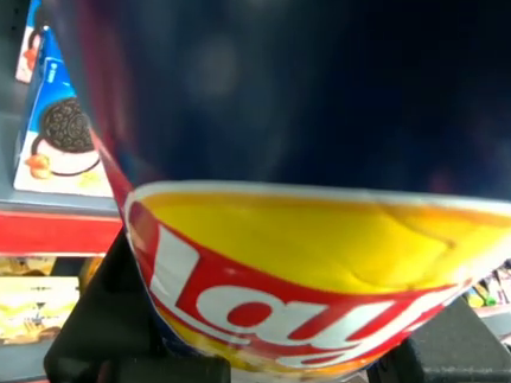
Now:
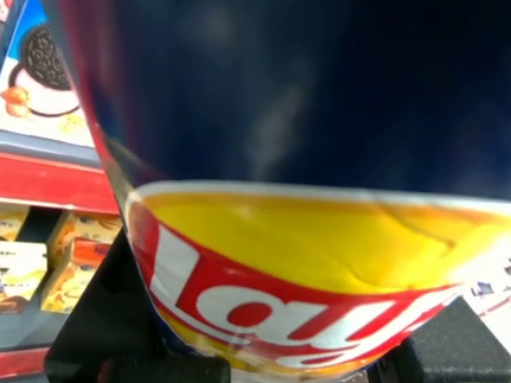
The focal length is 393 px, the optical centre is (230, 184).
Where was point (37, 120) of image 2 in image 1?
[58, 180]
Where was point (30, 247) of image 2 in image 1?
[63, 281]
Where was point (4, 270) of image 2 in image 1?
[41, 305]
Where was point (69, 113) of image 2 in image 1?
[86, 171]
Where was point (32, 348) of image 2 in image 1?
hidden
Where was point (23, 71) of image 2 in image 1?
[43, 141]
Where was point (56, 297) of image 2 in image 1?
hidden
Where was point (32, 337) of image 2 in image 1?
hidden
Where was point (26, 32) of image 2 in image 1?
[43, 109]
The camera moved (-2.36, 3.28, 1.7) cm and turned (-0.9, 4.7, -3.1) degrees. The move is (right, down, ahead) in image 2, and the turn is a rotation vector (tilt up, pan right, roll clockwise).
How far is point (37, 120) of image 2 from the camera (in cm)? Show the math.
Same point in image 1: (58, 180)
Lens distortion: small
With the camera's turn undone = (58, 180) rotated by (0.9, -4.7, 3.1) degrees = (19, 163)
Shift in y = 163 - 120 = 43 px
Pixels from centre = 163 - 184 = -21 px
Depth = (focal length × move down - pixels from centre × move ahead) / shift = (393 × 3.28 - (-21) × 1.7) / 43 = (1289.04 - (-35.7)) / 43 = 1324.74 / 43 = 30.8 cm
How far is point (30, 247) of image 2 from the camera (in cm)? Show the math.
Same point in image 1: (63, 281)
Lens distortion: small
With the camera's turn undone = (63, 281) rotated by (0.9, -4.7, 3.1) degrees = (19, 268)
Shift in y = 268 - 247 = 21 px
Pixels from centre = 268 - 184 = 84 px
Depth = (focal length × move down - pixels from centre × move ahead) / shift = (393 × 3.28 - 84 × 1.7) / 21 = (1289.04 - 142.8) / 21 = 1146.24 / 21 = 54.6 cm
